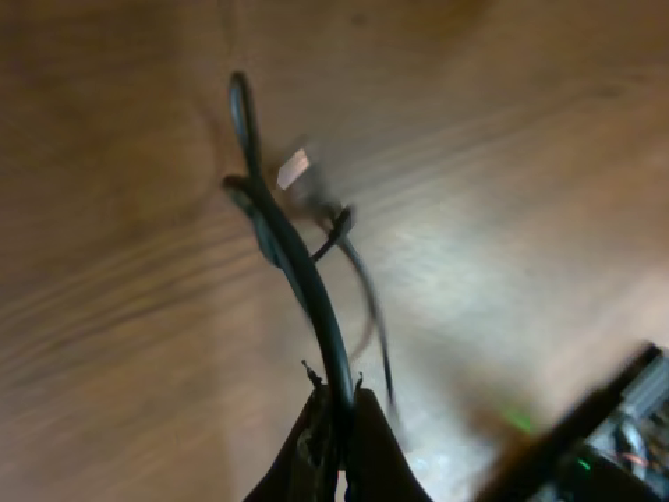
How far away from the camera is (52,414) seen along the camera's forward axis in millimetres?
218

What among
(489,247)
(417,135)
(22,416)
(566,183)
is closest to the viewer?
(22,416)

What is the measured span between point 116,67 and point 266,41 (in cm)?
7.2

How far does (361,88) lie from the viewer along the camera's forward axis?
26.0 cm

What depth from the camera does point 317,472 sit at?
6.2cm

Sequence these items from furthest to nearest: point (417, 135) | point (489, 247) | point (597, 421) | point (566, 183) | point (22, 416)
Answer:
point (597, 421) → point (566, 183) → point (489, 247) → point (417, 135) → point (22, 416)

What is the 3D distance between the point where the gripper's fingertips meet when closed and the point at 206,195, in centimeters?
16.4

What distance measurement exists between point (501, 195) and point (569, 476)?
29.7 centimetres

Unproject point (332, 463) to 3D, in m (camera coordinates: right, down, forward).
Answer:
(0.000, 0.031, 0.065)

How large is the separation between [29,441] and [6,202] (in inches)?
4.43

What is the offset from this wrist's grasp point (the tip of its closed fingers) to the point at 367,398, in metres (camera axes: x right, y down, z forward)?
(0.004, -0.006, -0.008)

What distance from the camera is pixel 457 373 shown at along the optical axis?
1.181 ft

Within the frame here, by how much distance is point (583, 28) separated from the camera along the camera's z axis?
1.126 feet

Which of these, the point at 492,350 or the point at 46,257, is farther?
the point at 492,350

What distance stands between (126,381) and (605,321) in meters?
0.45

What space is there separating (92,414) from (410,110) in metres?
0.24

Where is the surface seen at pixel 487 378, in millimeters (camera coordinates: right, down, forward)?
(131, 109, 381)

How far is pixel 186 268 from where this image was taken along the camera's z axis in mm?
235

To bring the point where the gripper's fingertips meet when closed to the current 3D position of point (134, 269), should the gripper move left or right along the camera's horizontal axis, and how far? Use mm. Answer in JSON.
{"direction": "left", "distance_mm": 99}

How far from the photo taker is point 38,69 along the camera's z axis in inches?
7.37

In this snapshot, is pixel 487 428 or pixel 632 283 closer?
pixel 487 428

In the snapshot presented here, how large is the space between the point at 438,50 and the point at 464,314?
7.50 inches

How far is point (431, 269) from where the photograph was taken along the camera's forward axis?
0.32m

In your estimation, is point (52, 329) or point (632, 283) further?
point (632, 283)

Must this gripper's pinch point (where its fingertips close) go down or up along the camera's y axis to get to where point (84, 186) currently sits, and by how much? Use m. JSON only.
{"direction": "up", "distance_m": 0.063}

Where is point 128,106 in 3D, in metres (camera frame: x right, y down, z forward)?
(-0.092, -0.065, 0.206)

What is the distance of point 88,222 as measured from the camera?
0.683 ft
